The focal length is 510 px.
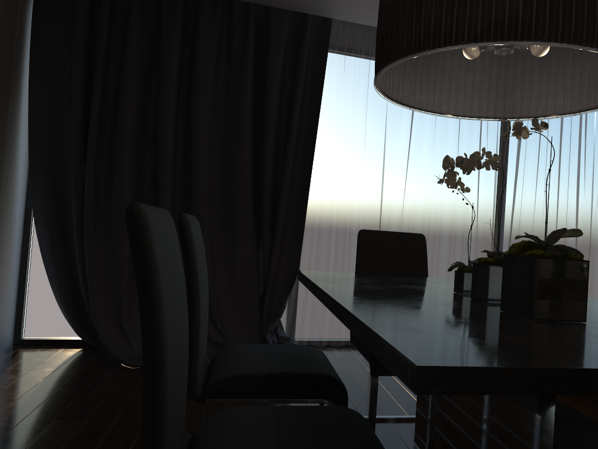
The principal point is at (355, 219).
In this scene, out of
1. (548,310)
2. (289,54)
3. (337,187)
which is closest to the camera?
(548,310)

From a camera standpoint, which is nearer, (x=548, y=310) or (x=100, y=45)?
(x=548, y=310)

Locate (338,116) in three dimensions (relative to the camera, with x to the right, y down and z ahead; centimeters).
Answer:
(-14, -84, 419)

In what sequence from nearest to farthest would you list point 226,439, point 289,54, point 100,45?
1. point 226,439
2. point 100,45
3. point 289,54

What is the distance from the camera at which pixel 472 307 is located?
1.38 m

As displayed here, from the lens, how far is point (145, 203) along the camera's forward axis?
143 inches

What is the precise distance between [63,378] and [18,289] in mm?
1035

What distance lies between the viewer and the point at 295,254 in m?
3.98

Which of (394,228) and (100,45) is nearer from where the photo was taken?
(100,45)

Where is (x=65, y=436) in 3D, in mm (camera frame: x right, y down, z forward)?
(-1227, 915, 2168)

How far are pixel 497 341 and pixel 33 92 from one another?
12.0 ft

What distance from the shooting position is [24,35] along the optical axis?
333 centimetres

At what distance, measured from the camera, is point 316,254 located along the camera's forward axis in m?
4.22

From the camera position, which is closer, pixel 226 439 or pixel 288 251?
pixel 226 439

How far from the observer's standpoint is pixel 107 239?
3.48 metres

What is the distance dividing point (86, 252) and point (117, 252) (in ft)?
0.65

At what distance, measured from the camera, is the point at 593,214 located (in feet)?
16.5

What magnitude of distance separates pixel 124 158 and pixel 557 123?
379cm

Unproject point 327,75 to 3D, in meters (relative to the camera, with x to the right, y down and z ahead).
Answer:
(-0.23, -1.19, 4.26)

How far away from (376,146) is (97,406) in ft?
9.18

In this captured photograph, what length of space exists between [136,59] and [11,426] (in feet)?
7.91

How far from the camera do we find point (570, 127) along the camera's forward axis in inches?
194

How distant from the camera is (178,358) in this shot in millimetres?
1014
